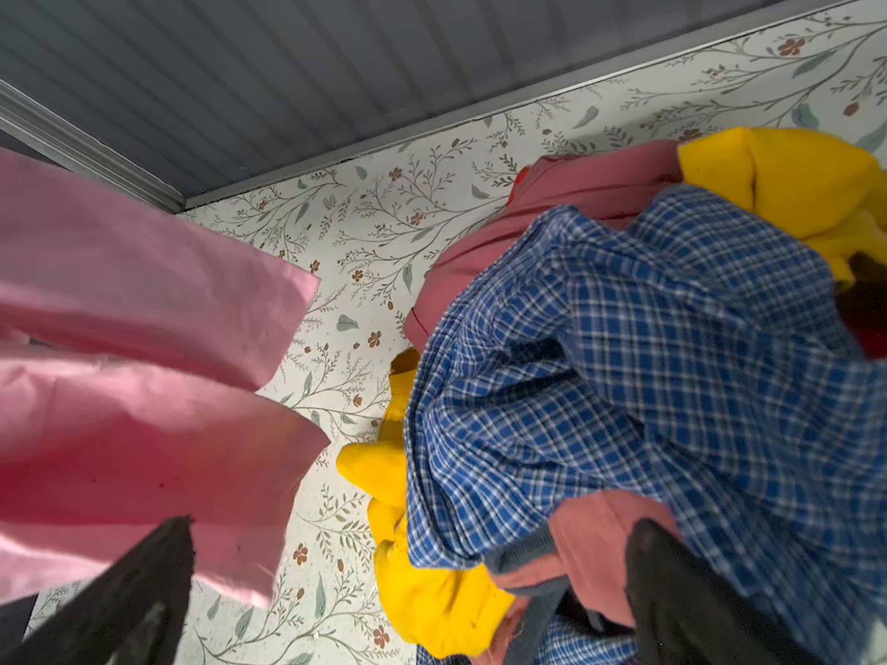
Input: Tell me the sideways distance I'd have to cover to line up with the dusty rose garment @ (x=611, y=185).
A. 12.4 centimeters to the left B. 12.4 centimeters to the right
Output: B.
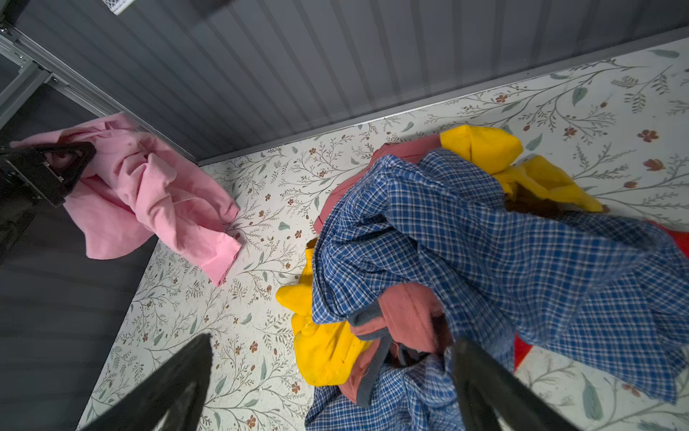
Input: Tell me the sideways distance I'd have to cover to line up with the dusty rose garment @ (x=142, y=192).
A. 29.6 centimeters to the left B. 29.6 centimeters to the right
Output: A.
